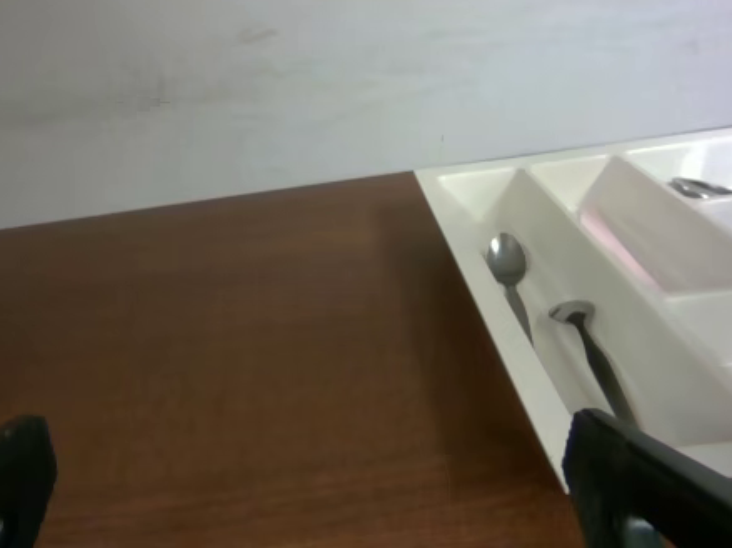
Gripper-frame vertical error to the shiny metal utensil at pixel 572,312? down 12.2 cm
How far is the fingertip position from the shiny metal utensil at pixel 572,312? 31.3 cm
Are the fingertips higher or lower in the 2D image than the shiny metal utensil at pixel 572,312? lower
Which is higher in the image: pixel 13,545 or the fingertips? the fingertips
